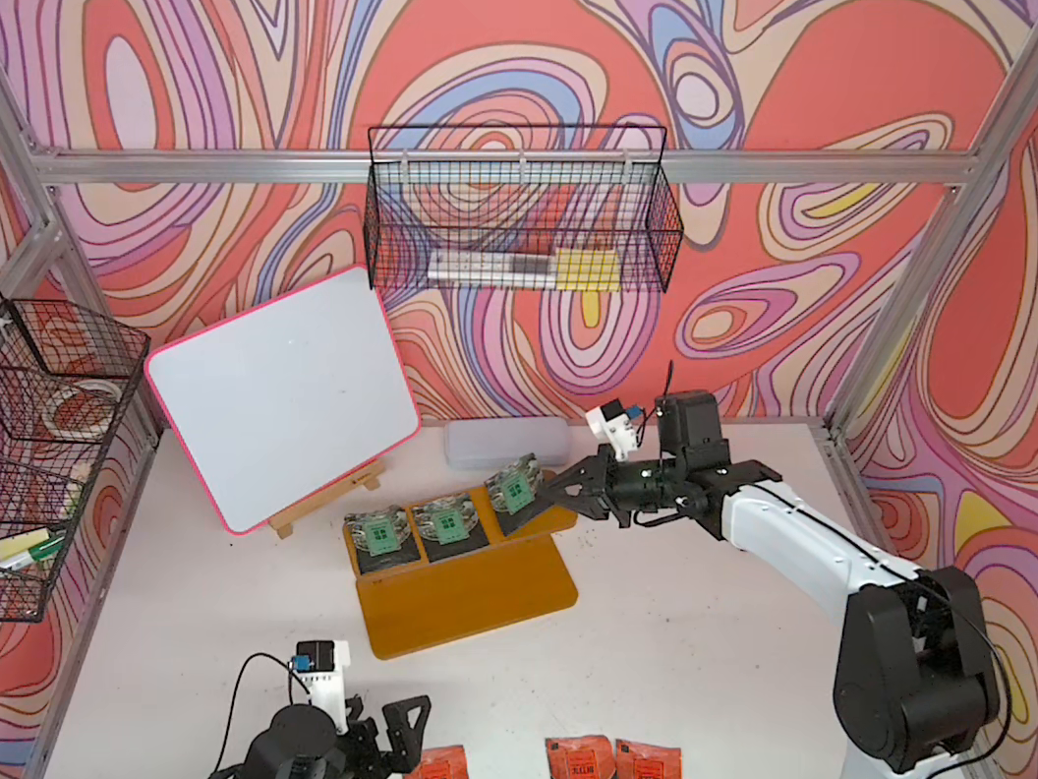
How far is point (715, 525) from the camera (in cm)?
69.9
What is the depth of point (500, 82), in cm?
85.9
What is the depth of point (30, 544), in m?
0.733
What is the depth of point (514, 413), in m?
1.249
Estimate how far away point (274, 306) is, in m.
0.962
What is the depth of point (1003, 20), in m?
0.799
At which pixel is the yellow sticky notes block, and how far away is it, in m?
(601, 266), 0.929 m
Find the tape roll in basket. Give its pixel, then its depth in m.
(108, 389), 0.892 m
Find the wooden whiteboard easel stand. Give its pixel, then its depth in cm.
(368, 477), 110.0 cm
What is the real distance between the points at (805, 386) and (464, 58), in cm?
76.3
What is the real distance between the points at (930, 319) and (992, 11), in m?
0.376
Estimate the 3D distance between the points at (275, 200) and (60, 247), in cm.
29.4
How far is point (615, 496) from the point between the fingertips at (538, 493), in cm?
10.6
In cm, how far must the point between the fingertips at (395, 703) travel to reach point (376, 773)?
10.9
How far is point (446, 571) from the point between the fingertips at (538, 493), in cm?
14.8
